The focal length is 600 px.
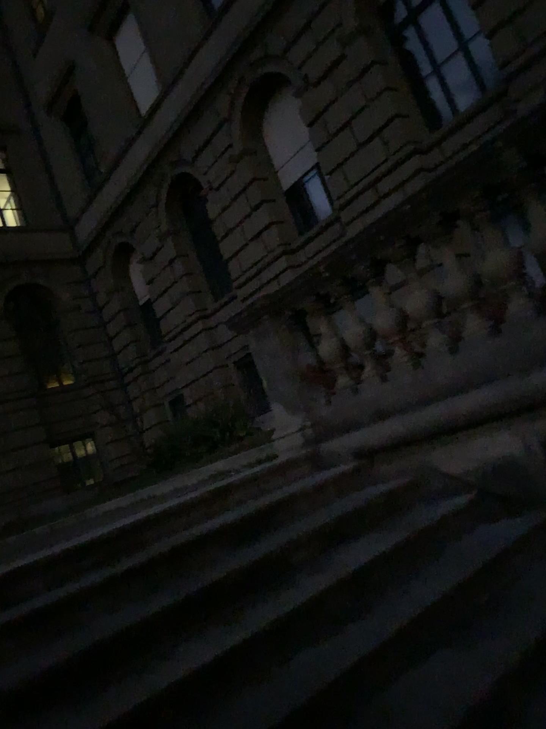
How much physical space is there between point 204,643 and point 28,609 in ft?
2.44

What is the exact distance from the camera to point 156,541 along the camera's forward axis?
9.22 ft

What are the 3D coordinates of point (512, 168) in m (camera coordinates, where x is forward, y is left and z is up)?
(2.79, -1.11, 0.87)

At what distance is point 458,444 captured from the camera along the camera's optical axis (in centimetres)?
311

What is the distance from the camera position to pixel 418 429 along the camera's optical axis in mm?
3174

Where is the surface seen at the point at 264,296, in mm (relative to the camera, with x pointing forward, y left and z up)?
(4102, 48, 411)

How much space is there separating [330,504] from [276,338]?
1440 mm

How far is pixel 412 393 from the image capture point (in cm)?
344

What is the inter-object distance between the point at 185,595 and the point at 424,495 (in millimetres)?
1368

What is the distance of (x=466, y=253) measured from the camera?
10.2 ft

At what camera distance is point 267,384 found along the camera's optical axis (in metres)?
4.25

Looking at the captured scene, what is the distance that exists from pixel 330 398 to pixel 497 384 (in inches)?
50.4

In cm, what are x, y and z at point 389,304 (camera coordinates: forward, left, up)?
(354, -69, 30)

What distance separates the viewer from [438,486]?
314 cm

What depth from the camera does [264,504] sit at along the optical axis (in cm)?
311

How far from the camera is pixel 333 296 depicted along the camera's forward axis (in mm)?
3846
